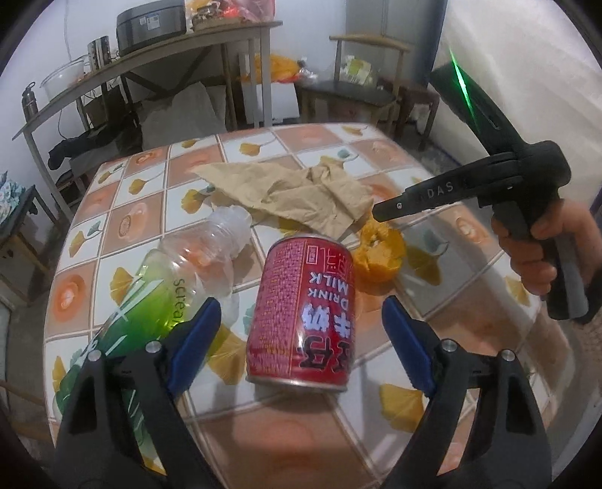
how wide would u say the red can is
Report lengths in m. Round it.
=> 0.06m
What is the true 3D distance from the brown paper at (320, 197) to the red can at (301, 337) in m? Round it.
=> 0.16m
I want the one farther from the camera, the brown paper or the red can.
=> the brown paper
